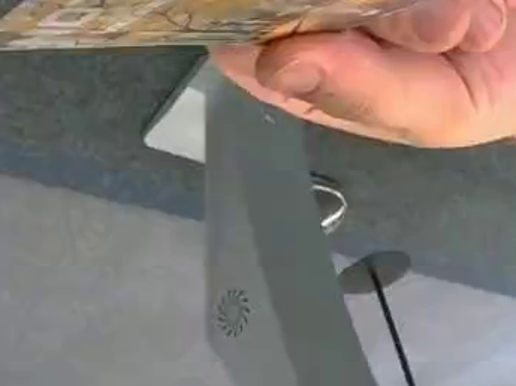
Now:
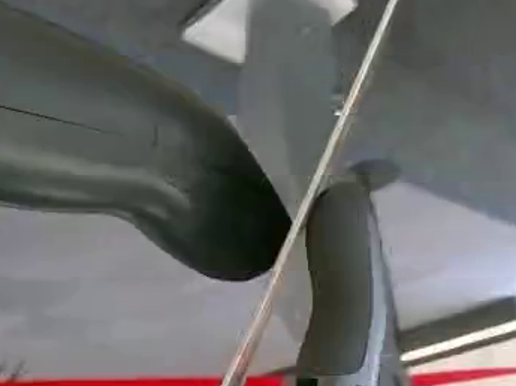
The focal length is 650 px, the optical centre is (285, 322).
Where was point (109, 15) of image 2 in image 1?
[64, 131]
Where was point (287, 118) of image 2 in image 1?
[253, 209]
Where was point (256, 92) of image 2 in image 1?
[221, 189]
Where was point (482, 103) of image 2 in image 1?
[483, 179]
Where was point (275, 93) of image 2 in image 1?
[238, 184]
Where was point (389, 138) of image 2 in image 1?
[391, 228]
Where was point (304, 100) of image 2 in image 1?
[273, 189]
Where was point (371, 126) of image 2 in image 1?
[369, 217]
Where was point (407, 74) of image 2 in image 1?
[395, 156]
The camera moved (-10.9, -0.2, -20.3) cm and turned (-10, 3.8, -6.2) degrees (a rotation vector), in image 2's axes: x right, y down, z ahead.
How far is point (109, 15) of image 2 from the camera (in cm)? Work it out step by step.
Same point in image 1: (64, 131)
Lens distortion: small
Corrected for the turn = (64, 131) rotated by (10, -3.8, 6.2) degrees = (27, -36)
Disparity in x = 27 − 109 = -82 px
Pixels from centre = 27 − 285 = -258 px
Depth = (focal length × move right − pixels from centre × move ahead) ÷ disparity = (650 × (-10.9) − (-258) × (-20.3)) ÷ (-82) = (-7085 − 5237.4) ÷ (-82) = -12322.4 ÷ (-82) = 150.3 cm
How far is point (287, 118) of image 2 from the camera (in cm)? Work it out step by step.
Same point in image 1: (253, 209)
Lens distortion: small
Corrected for the turn = (253, 209) rotated by (10, -3.8, 6.2) degrees = (226, 81)
Disparity in x = 226 − 287 = -61 px
Pixels from centre = 226 − 285 = -59 px
Depth = (focal length × move right − pixels from centre × move ahead) ÷ disparity = (650 × (-10.9) − (-59) × (-20.3)) ÷ (-61) = (-7085 − 1197.7) ÷ (-61) = -8282.7 ÷ (-61) = 135.8 cm
